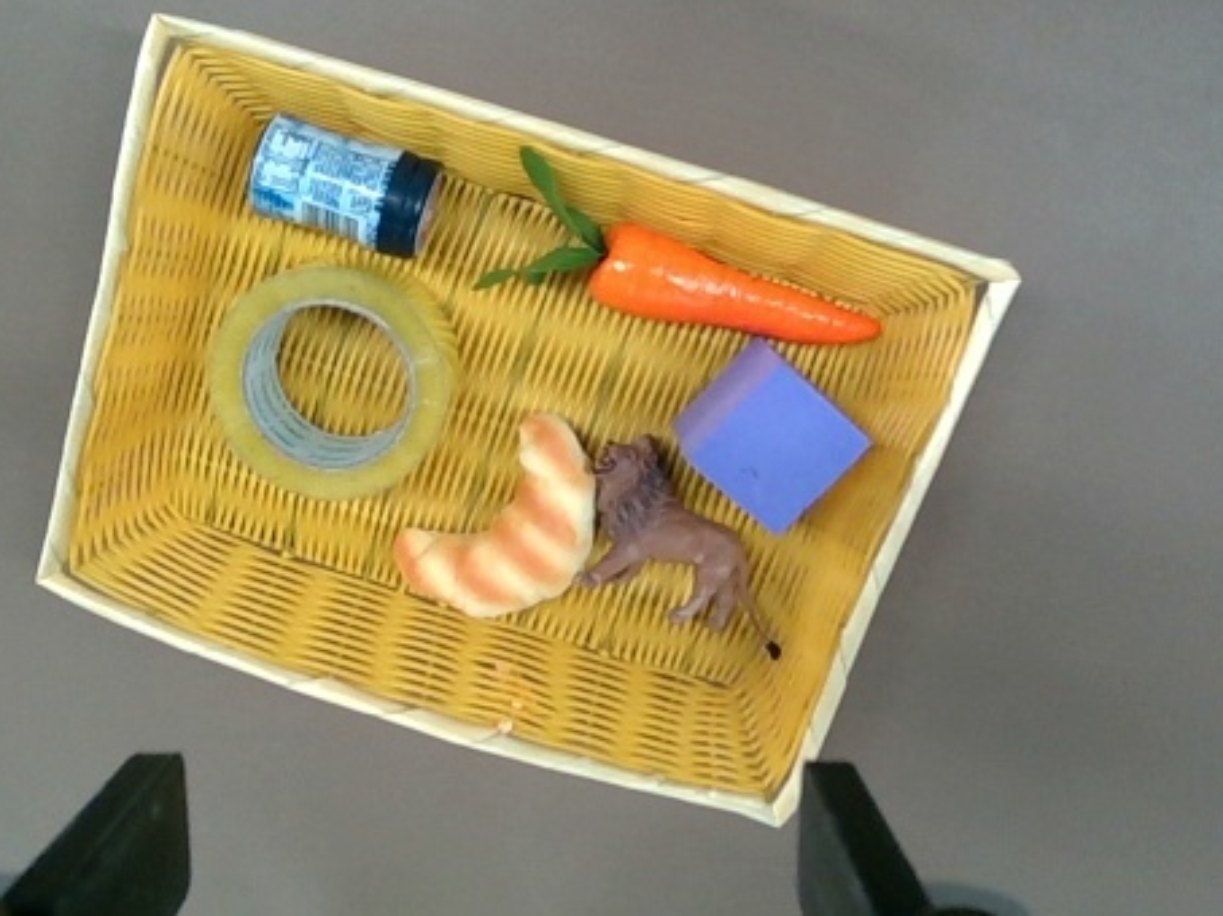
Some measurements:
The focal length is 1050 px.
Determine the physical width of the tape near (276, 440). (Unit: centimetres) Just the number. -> 11.4
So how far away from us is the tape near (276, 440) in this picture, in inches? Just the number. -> 19.7
